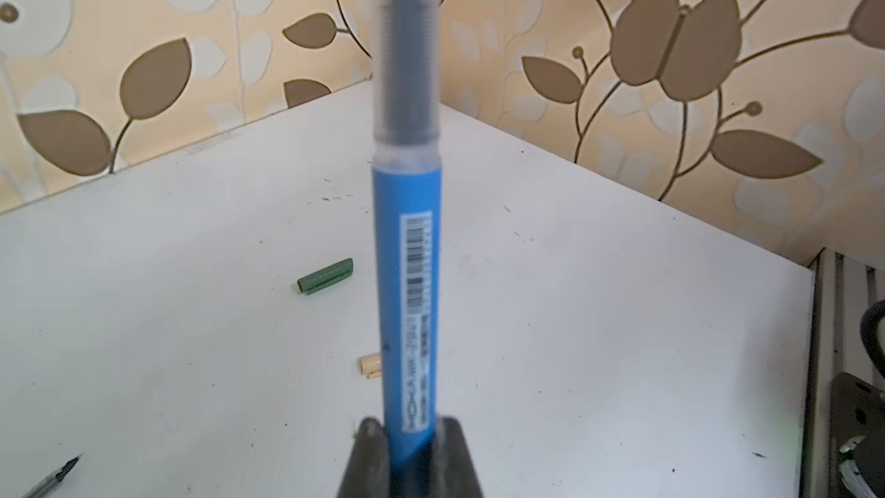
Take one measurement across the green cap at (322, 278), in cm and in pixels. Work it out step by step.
True size ≈ 5.7 cm
Edge pixels: (298, 289), (354, 265)
Size in pixels = √((354 - 298)² + (289 - 265)²) = 61 px
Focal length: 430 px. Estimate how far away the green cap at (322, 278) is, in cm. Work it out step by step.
Depth = focal length · true size / size in pixels = 430 · 5.7 / 61 = 40.2 cm
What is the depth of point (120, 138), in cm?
55.8
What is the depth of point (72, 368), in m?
0.339
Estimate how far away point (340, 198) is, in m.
0.536
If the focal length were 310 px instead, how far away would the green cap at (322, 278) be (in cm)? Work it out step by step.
Depth = focal length · true size / size in pixels = 310 · 5.7 / 61 = 29.0 cm
